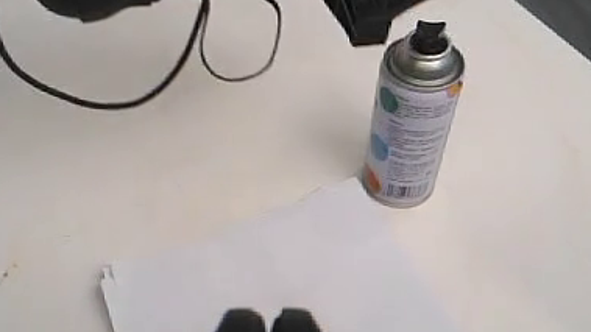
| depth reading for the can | 54.4 cm. |
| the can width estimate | 5.7 cm. |
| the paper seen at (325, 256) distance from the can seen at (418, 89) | 14.8 cm. |
